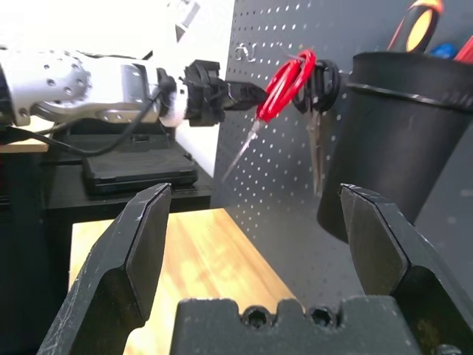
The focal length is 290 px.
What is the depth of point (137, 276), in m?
0.08
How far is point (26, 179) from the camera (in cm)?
52.8
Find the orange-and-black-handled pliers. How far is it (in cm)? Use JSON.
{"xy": [412, 36], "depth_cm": 20.4}
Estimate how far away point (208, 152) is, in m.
1.09
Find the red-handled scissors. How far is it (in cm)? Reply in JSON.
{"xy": [290, 79], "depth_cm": 29.8}
